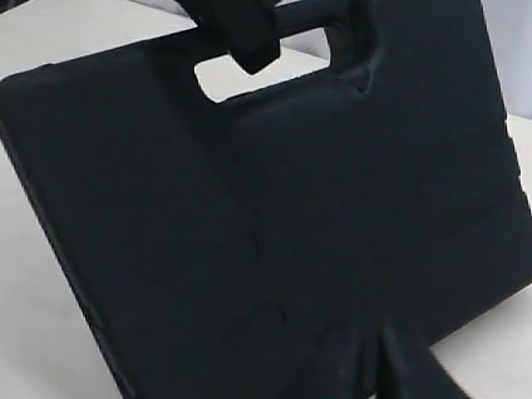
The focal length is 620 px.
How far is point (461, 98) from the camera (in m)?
0.350
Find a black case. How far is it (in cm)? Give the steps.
Location: (349, 190)
Edge pixels: (72, 286), (498, 86)
Size in pixels = √((498 - 72)² + (286 - 86)²) = 471 px
Real size ≈ 25.1 cm
Distance from the camera = focal length · real size / size in pixels = 620 · 25.1 / 471 = 33.0 cm
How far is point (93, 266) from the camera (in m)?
0.262
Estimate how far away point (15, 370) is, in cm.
39.8
